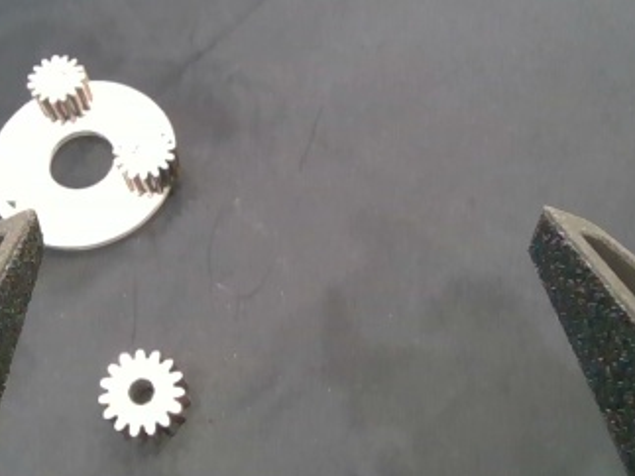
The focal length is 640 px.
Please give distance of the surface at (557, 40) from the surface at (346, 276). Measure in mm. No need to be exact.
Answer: 260
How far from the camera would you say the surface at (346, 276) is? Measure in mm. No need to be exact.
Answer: 433
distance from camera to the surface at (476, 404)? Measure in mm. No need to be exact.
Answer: 404
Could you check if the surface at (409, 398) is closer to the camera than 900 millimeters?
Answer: yep
